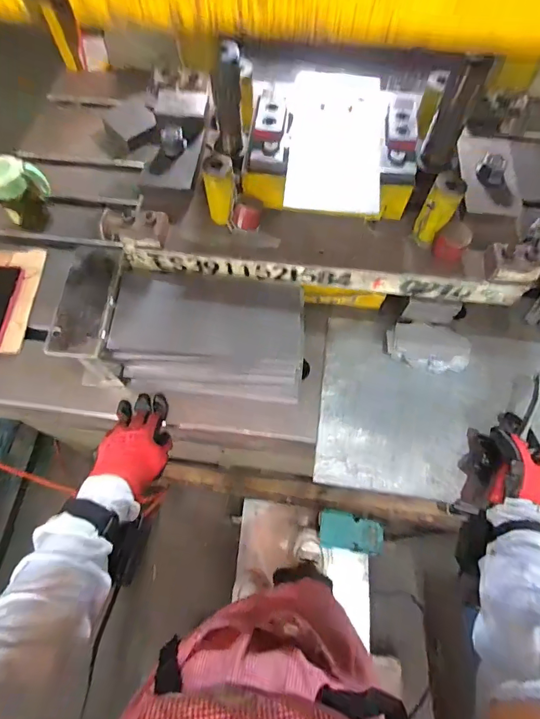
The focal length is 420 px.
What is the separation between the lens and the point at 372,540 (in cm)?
126.1

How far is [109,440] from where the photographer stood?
0.548 meters

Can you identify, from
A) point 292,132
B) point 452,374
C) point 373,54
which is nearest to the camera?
point 292,132

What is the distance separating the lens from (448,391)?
0.645 meters

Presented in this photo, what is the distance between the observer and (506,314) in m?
0.696

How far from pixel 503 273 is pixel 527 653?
41.5 centimetres

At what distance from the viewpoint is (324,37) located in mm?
185

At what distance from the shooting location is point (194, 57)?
0.402 meters

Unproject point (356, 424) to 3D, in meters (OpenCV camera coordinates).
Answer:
(0.129, 0.091, 0.636)

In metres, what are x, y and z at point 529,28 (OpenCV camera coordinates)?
(0.116, -0.149, 0.174)

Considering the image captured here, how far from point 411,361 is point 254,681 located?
449 mm

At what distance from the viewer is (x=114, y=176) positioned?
76.8cm

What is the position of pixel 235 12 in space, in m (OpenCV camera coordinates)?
(-0.016, -0.163, 0.179)

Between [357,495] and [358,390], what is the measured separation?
0.830 meters

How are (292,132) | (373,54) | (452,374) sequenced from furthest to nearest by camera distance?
(373,54) → (452,374) → (292,132)

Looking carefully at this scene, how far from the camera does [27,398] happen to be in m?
0.765

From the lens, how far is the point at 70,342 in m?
0.543

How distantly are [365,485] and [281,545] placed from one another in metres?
0.858

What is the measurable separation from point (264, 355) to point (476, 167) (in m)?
0.426

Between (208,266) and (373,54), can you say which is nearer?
(208,266)

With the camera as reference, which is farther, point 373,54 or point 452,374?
point 373,54

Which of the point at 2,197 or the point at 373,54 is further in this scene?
the point at 373,54

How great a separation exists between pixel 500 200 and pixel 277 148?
1.101ft
